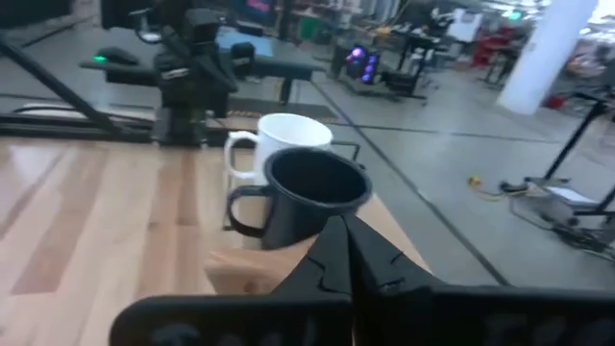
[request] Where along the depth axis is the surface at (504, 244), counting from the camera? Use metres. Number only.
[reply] 2.15
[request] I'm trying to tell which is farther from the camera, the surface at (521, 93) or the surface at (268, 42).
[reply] surface at (521, 93)
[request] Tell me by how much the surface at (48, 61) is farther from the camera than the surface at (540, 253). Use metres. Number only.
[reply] 0.79
